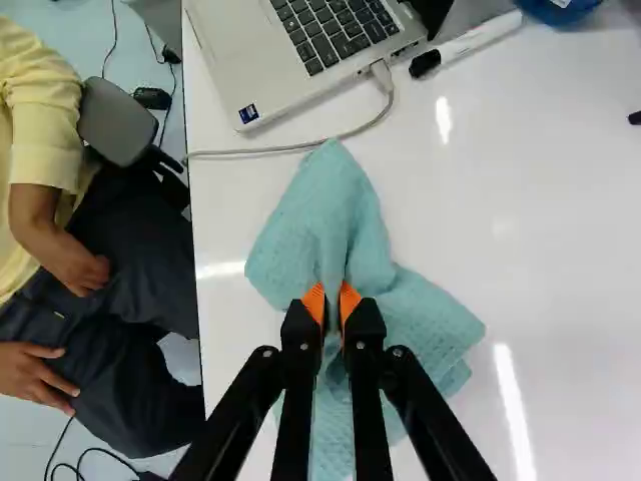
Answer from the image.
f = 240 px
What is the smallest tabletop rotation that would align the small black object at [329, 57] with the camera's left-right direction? 68 degrees
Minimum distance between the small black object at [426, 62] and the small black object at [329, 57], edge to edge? 7.1 centimetres
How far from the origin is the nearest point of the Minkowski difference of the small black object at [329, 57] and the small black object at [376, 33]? 3.7 centimetres
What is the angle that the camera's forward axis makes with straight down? 14 degrees
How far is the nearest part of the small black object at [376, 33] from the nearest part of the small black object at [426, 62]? 3.8 centimetres
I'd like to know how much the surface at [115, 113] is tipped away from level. 1 degree
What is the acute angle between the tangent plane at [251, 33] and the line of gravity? 89 degrees
